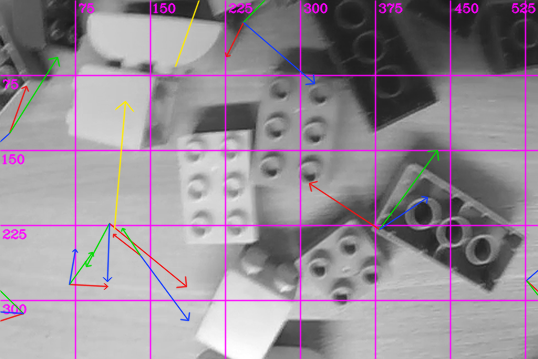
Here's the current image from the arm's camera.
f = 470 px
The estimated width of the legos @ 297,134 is 3.3 cm.
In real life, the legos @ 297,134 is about 4.7 cm long.
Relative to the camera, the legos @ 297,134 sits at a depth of 19.0 cm.
